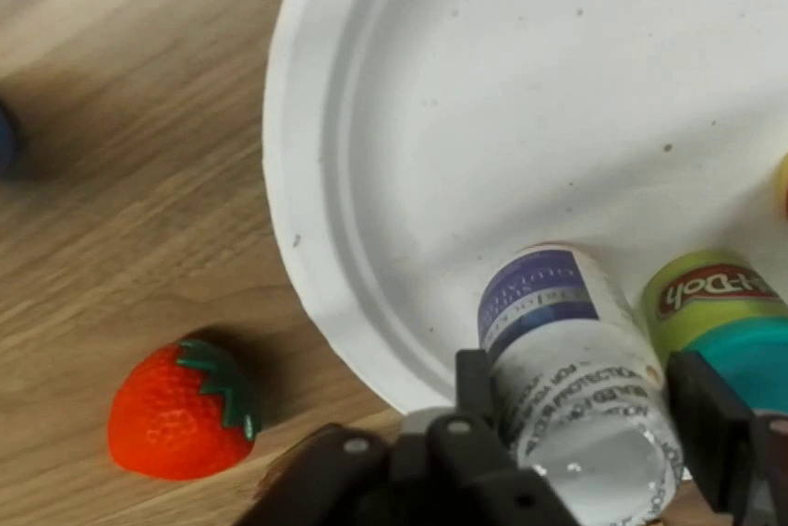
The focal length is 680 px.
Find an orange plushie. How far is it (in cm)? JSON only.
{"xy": [173, 416], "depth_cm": 20.6}
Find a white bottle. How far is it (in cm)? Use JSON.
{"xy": [573, 370], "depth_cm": 14.9}
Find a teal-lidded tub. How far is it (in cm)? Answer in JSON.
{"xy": [778, 370], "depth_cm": 17.2}
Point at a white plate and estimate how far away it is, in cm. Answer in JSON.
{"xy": [584, 102], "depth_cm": 18.9}
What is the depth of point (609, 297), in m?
0.18
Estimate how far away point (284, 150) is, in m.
0.18
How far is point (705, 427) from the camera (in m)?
0.14
